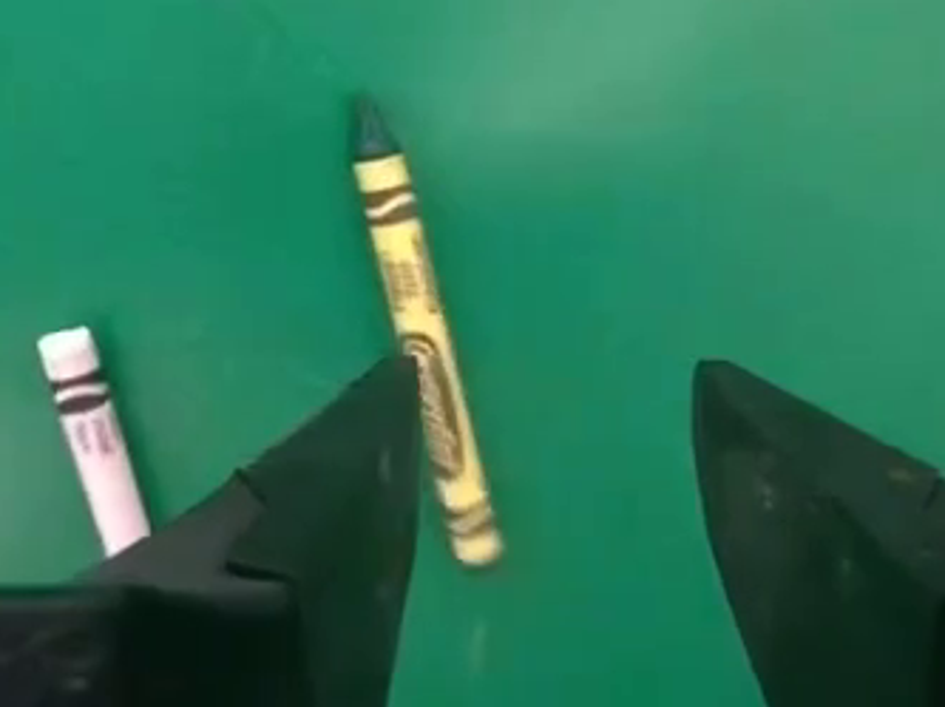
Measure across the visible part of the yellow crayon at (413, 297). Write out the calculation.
Physical size ≈ 8.8 cm
Edges: (362, 101), (484, 565)
Apparent size = √((484 - 362)² + (565 - 101)²) = 480 px
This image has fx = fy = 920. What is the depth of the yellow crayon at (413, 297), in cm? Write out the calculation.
Depth = focal length × physical size / apparent size = 920 × 8.8 / 480 = 16.9 cm
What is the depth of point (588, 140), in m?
0.17
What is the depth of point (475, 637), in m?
0.18
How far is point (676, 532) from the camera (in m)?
0.18
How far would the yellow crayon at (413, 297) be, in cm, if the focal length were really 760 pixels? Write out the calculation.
Depth = focal length × physical size / apparent size = 760 × 8.8 / 480 = 13.9 cm
